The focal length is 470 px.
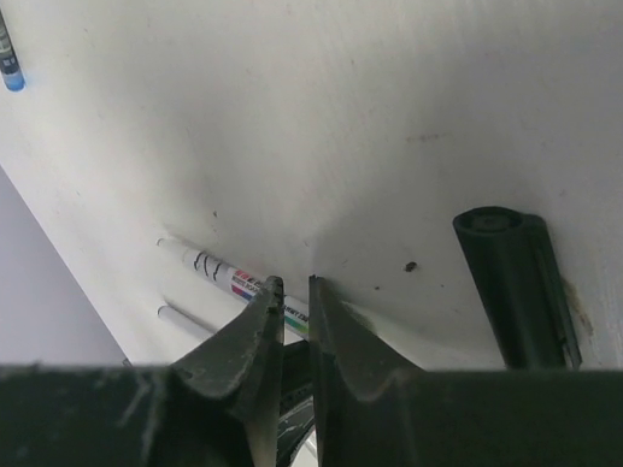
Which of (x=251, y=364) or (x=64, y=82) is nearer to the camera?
(x=251, y=364)

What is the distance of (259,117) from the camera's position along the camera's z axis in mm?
125

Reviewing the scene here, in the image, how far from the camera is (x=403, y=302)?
0.12 m

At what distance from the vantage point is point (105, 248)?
35.2 centimetres

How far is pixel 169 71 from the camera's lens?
14.6 centimetres

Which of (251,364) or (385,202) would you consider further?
(385,202)

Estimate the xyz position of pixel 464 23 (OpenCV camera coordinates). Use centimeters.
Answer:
(2.4, -3.3, 7.4)

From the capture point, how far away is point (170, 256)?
24.5cm

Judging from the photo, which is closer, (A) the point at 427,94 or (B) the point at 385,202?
(A) the point at 427,94

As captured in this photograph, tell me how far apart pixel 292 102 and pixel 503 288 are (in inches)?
2.50

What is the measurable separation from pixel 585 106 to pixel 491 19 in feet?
0.06

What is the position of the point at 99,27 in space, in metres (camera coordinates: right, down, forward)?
(-0.076, -0.074, 0.165)

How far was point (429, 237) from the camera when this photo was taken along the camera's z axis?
0.10 meters

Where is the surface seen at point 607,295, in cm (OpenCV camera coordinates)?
(5.1, 1.1, 8.1)

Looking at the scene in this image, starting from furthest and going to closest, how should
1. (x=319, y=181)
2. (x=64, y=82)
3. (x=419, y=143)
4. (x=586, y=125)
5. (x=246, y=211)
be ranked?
(x=64, y=82) → (x=246, y=211) → (x=319, y=181) → (x=419, y=143) → (x=586, y=125)

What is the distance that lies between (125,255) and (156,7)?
21.9cm

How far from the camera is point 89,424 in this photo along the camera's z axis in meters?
0.03

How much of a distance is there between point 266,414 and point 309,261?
0.07 metres

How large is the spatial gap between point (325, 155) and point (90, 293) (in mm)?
512

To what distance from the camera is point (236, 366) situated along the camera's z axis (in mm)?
78

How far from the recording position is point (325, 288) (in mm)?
129

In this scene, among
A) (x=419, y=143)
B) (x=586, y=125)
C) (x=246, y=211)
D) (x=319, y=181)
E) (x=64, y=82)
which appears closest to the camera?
(x=586, y=125)

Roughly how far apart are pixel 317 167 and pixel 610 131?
0.218ft
